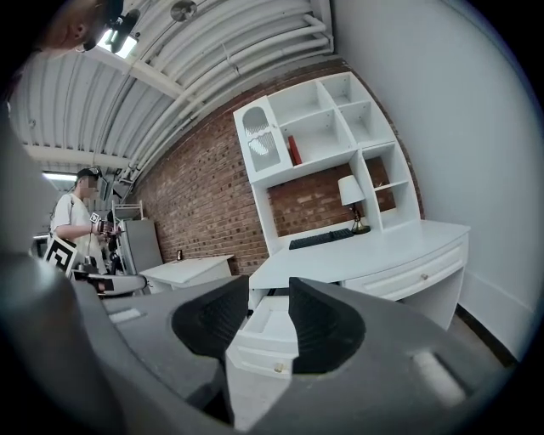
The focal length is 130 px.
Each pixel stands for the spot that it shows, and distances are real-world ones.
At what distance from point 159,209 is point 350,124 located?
2775 mm

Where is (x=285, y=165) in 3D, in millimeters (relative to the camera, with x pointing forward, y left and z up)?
(752, -94, 314)

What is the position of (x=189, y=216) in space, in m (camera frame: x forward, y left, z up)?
(1.501, 1.024, 0.003)

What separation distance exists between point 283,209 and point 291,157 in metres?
0.438

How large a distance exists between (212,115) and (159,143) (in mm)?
923

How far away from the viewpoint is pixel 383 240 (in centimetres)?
50.3

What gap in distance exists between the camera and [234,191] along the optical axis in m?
1.253

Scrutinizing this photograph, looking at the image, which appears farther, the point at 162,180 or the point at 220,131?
the point at 162,180

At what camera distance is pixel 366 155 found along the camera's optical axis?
69.0 centimetres

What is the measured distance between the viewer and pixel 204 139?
1.366 meters

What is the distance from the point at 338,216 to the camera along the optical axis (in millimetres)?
952

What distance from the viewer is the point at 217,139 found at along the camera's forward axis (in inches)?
51.13

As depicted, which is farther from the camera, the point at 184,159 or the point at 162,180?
the point at 162,180

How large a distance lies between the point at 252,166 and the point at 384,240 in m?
0.878

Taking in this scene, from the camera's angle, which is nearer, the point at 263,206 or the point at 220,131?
the point at 263,206

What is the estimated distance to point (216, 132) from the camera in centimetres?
130.2

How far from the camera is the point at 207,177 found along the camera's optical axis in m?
1.363
